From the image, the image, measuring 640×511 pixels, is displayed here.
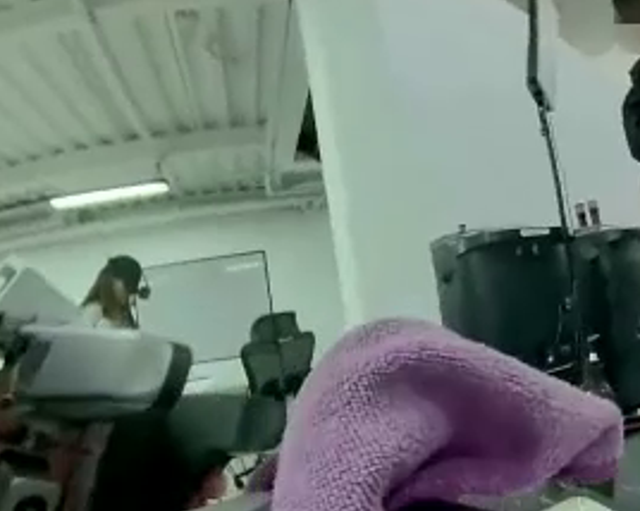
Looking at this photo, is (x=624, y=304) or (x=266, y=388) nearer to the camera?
(x=624, y=304)

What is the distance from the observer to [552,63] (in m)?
1.037

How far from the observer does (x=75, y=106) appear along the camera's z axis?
2.419 m

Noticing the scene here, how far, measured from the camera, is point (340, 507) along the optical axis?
0.225ft

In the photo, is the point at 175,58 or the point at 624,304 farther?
the point at 175,58

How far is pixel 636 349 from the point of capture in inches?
52.39

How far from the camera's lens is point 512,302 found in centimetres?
120.5

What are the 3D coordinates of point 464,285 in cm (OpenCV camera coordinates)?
(53.7, 10.2, 128.1)

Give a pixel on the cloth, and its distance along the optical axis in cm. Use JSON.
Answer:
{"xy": [392, 457], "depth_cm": 7.4}

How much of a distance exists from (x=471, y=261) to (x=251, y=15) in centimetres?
187.4

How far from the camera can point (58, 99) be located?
7.459 ft

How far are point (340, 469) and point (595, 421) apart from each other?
0.075 metres

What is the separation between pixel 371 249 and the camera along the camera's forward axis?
3.287ft

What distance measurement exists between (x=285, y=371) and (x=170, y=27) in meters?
2.157

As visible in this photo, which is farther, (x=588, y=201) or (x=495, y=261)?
(x=588, y=201)

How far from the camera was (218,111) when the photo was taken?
115.46 inches

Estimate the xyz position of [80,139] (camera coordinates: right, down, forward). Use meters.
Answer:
(-2.072, -1.058, 2.837)

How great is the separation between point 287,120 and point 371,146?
1.916m
